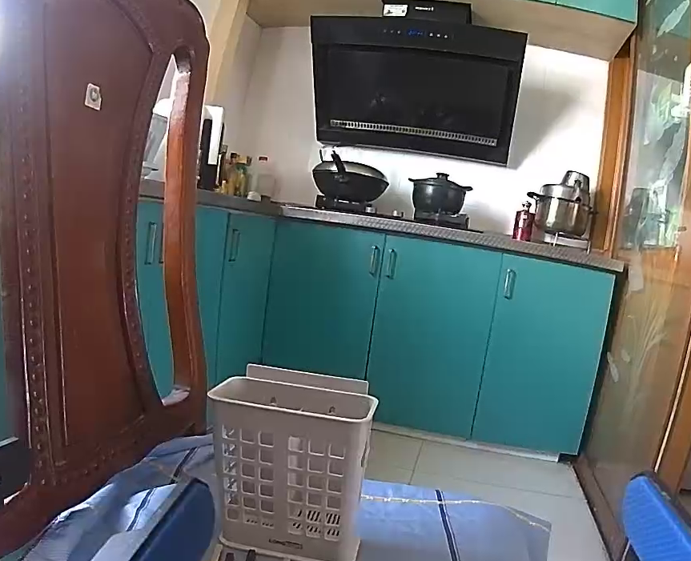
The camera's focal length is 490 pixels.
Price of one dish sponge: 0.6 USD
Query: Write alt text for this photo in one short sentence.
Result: A plastic basket stands on a blue cloth in a kitchen with teal cabinets and a black range hood.
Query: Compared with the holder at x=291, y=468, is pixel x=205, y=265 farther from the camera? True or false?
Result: True.
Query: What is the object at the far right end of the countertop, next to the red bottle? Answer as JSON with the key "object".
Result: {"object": "shiny metal pot"}
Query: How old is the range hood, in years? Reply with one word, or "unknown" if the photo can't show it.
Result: Unknown
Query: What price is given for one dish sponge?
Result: 0.6 USD
